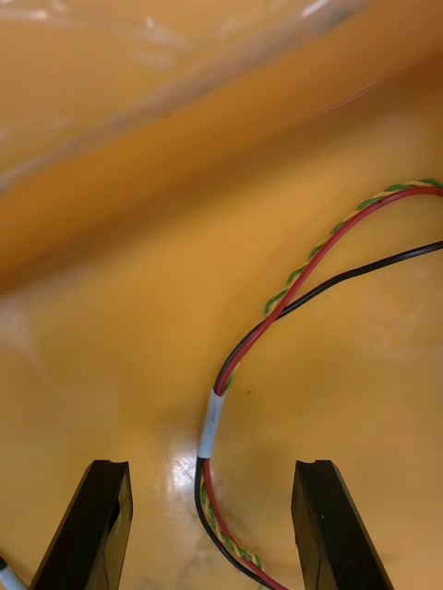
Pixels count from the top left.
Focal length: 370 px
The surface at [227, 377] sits 11.2 cm from the camera.
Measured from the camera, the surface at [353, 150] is 9.5 cm away.
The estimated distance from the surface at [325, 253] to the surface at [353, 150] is 2.8 cm.
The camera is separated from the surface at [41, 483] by 12.6 cm.
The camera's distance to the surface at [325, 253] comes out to 10.2 cm.
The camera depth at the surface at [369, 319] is 10.7 cm.
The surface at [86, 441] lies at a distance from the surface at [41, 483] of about 2.5 cm.
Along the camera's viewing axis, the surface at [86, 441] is 12.0 cm out.
